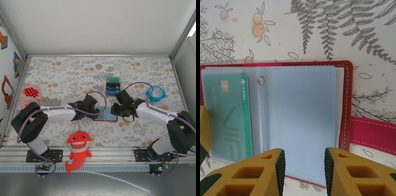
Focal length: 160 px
farther from camera: the teal credit card at x=228, y=118 or pixel x=350, y=107?
1: pixel x=350, y=107
2: the teal credit card at x=228, y=118
2
Looking at this photo, what's the depth of pixel x=228, y=58?
1: 6.4in
2: 1.5in
3: 3.1in
1
Distance from camera: which is greater, pixel x=327, y=53 or pixel x=355, y=175?
1: pixel x=355, y=175
2: pixel x=327, y=53
2
Can you measure pixel x=228, y=58 to the teal credit card at x=228, y=118?
1: 2.4in
2: 3.7in
3: 5.9in
4: 9.4in
1
Estimate depth: pixel x=241, y=82.
1: 9.8in
2: 5.7in
2
